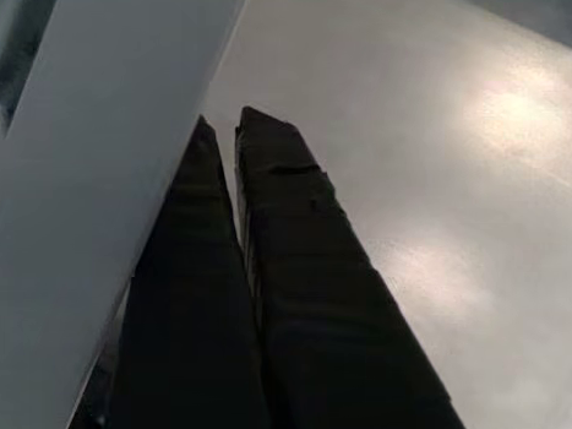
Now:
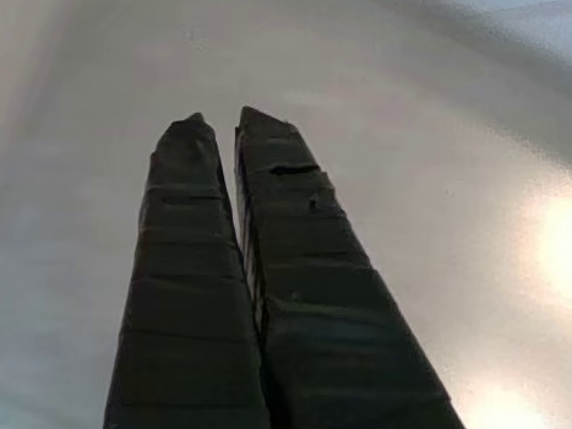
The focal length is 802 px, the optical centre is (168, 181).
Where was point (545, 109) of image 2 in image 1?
out of view
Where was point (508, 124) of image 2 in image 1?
out of view
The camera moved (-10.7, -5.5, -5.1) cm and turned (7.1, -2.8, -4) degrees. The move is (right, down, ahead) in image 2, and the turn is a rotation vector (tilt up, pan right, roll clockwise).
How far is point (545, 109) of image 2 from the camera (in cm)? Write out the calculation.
Match in image 1: out of view, so can't triangulate
Depth: about 87.1 cm
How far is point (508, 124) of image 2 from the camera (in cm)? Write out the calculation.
Match in image 1: out of view, so can't triangulate
Depth: about 87.3 cm
